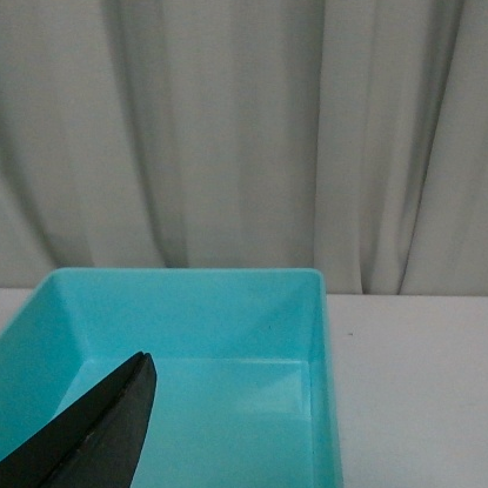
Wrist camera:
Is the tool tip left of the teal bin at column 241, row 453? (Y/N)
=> N
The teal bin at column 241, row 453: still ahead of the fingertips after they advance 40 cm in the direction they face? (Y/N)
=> N
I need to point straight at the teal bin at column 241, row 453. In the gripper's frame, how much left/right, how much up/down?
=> 5.1 cm to the left; 25.0 cm down
